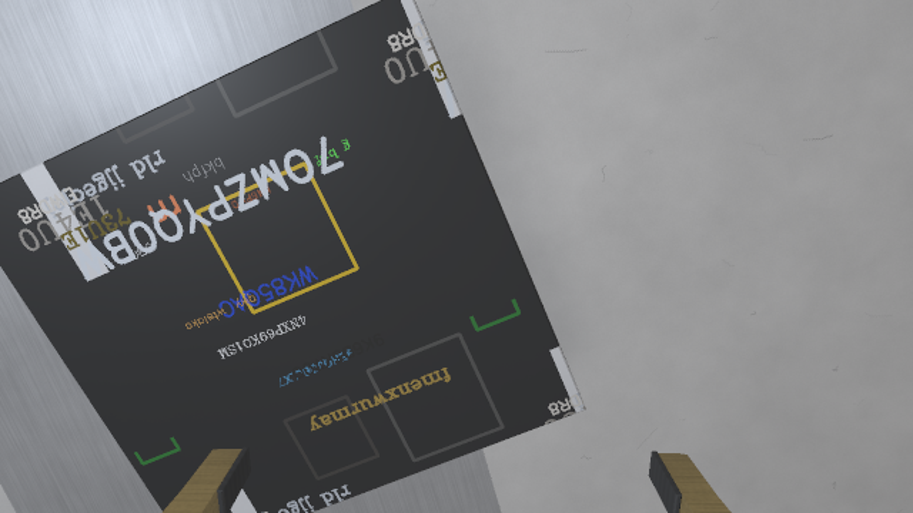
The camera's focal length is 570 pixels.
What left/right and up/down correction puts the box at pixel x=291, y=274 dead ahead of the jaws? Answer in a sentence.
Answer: To line the gripper up with the box, it should move 7.5 cm to the left and 0.4 cm up.
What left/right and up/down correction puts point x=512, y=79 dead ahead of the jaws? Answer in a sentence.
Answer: To line the gripper up with point x=512, y=79, it should move 3.1 cm to the right and 9.3 cm up.
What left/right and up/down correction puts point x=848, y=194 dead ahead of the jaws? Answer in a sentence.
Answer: To line the gripper up with point x=848, y=194, it should move 21.0 cm to the right and 3.4 cm up.
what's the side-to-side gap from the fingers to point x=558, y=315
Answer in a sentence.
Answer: The horizontal offset in the image from the tool tip to point x=558, y=315 is 6.0 cm to the right.
